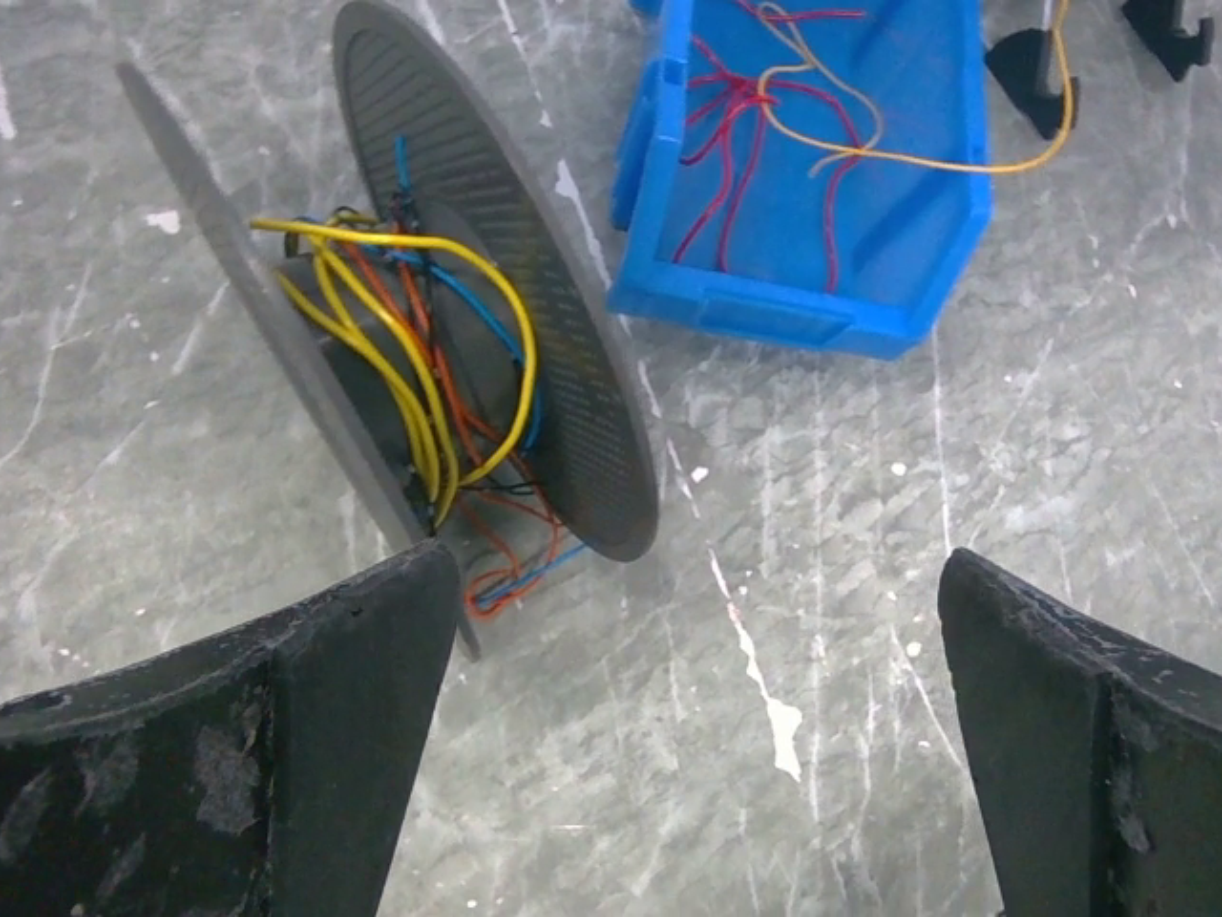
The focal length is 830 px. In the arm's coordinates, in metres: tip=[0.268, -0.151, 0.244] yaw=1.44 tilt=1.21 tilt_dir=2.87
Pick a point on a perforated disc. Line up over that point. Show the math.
Perforated disc: pixel (407, 96)
Going straight down, the gripper lands at: (537, 650)
Offset right in the picture: about -0.067 m
Offset up in the picture: about 0.143 m
Picture right, in the arm's axes = (cos(yaw), sin(yaw)) = (cos(1.44), sin(1.44)) = (0.130, 0.991)
Picture up, in the arm's axes = (-sin(yaw), cos(yaw)) = (-0.991, 0.130)
Move = offset right * picture right + offset up * picture up = -0.067 * (0.130, 0.991) + 0.143 * (-0.991, 0.130) = (-0.150, -0.048) m
New position = tip + move = (0.268, -0.151) + (-0.150, -0.048) = (0.118, -0.199) m
Length of the move = sqrt((-0.150)^2 + (-0.048)^2) = 0.157 m
Lined up to begin with (within 0.02 m)? 0.157 >= 0.02, so no
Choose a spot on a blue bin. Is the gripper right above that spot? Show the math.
Blue bin: pixel (907, 52)
Going straight down, the gripper lands at: (537, 650)
Offset right in the picture: about 0.161 m
Offset up in the picture: about 0.310 m
Picture right, in the arm's axes = (cos(yaw), sin(yaw)) = (cos(1.44), sin(1.44)) = (0.130, 0.991)
Picture up, in the arm's axes = (-sin(yaw), cos(yaw)) = (-0.991, 0.130)
Move = offset right * picture right + offset up * picture up = 0.161 * (0.130, 0.991) + 0.310 * (-0.991, 0.130) = (-0.286, 0.200) m
New position = tip + move = (0.268, -0.151) + (-0.286, 0.200) = (-0.018, 0.049) m
Length of the move = sqrt((-0.286)^2 + 0.200^2) = 0.349 m
Lined up (within 0.02 m)? 0.349 >= 0.02, so no
